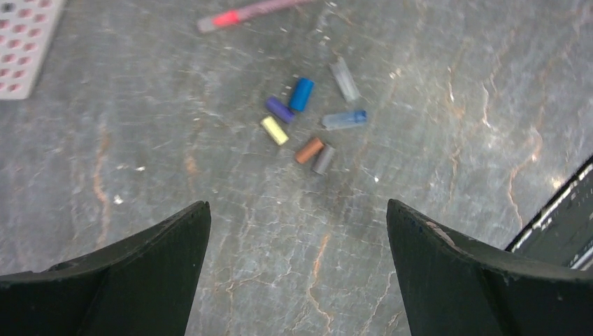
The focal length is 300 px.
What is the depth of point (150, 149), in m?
0.33
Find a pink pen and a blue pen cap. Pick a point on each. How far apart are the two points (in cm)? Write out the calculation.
Pink pen: pixel (233, 17), depth ≈ 28.9 cm
Blue pen cap: pixel (303, 89), depth ≈ 29.4 cm
Gap in the image plane ≈ 9.6 cm
Depth gap = 29.4 − 28.9 = 0.5 cm
Distance = √(gap in the image plane² + depth gap²) = √(9.6² + 0.5²) = 9.6 cm
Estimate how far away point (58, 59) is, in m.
0.31
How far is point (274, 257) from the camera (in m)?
0.34
